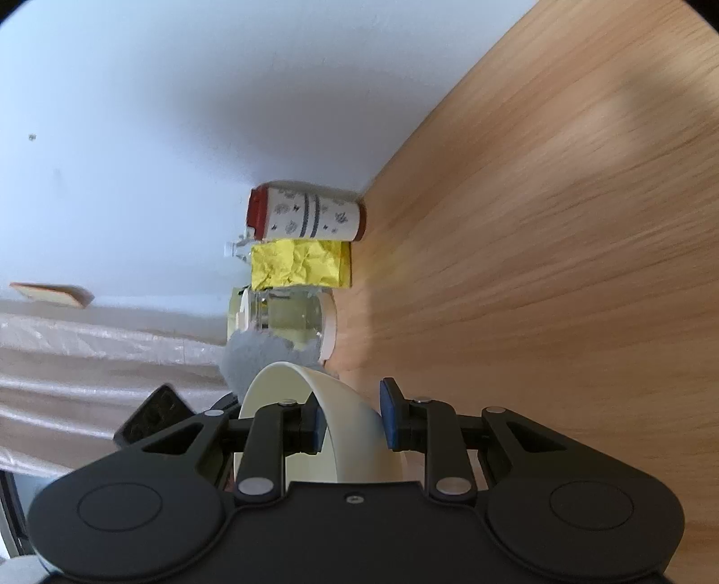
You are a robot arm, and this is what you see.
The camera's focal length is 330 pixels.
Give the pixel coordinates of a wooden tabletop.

column 539, row 270

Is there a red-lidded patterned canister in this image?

yes

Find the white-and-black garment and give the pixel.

I can't find the white-and-black garment in this picture.

